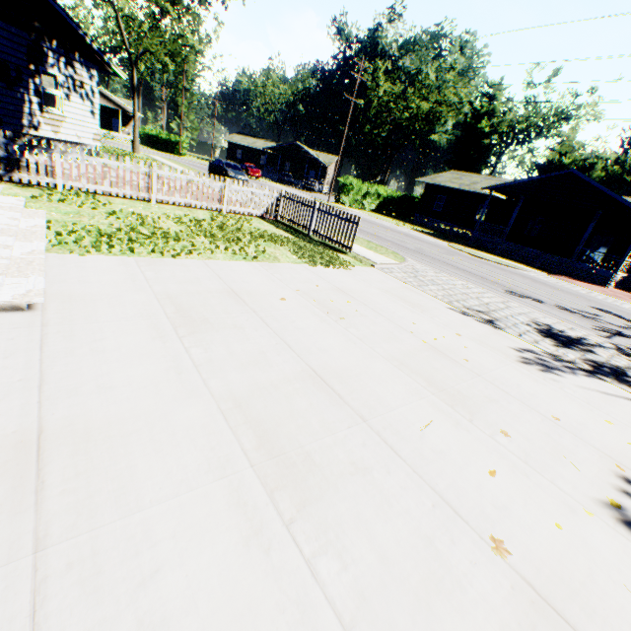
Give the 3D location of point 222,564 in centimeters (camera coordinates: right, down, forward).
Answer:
(-53, 142, 180)

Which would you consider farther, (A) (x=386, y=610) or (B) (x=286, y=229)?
(B) (x=286, y=229)

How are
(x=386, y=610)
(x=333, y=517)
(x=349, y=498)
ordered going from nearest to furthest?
(x=386, y=610) < (x=333, y=517) < (x=349, y=498)

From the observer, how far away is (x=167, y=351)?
11.4 ft

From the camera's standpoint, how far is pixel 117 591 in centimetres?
159

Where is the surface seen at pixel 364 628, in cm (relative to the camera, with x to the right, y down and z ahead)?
(26, 167, 169)

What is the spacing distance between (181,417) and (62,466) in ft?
2.68

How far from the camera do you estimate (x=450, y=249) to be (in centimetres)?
1961

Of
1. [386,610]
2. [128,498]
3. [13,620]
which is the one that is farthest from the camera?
[128,498]

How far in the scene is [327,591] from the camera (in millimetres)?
1803

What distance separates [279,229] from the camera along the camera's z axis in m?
12.2

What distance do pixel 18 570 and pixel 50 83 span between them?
237 feet

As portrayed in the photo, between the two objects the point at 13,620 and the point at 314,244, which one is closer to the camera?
the point at 13,620

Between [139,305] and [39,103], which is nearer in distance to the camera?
[139,305]

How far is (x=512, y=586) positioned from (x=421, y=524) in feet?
2.03

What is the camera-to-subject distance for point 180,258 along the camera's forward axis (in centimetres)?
638

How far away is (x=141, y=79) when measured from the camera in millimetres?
72000

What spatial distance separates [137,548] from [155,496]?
312 millimetres

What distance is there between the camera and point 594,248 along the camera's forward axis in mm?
32625

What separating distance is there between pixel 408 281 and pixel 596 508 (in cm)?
693

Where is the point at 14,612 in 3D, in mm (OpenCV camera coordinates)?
(-1375, 1357, 1440)

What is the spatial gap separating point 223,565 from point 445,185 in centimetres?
3730

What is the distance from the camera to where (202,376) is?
3246mm
